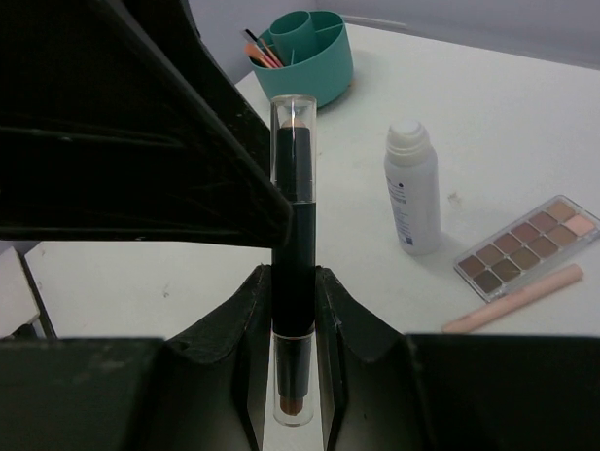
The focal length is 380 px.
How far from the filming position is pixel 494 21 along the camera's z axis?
56.2cm

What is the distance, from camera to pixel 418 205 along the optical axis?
13.16 inches

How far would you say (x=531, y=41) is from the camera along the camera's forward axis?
542 millimetres

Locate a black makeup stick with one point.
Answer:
(293, 233)

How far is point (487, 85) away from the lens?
51.1 centimetres

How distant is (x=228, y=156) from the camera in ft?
0.314

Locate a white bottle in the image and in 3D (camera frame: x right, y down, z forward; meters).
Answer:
[411,189], at (0.092, -0.030, 0.318)

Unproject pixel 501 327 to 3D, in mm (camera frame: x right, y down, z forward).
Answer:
(173, 88, 331)

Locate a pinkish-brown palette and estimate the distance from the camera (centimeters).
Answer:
(525,243), 36.4 centimeters

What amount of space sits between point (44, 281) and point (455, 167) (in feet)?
1.937

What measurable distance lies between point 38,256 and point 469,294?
2.032 ft

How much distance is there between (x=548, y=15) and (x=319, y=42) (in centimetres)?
30.5

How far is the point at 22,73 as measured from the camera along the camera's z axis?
83 mm

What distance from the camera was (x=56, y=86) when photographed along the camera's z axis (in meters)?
0.085

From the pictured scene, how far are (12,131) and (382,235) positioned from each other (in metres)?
0.374

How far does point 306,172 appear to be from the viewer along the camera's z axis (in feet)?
0.439

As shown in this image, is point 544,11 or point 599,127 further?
point 544,11

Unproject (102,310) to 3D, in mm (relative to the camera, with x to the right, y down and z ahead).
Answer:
(-253, 109, 485)

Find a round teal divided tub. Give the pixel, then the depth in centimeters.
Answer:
(306, 53), 54.4 centimeters

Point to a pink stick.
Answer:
(515,299)

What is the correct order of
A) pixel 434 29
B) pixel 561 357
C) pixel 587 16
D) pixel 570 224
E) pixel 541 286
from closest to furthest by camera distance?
pixel 561 357 < pixel 541 286 < pixel 570 224 < pixel 587 16 < pixel 434 29

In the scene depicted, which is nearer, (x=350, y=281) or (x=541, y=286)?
(x=541, y=286)
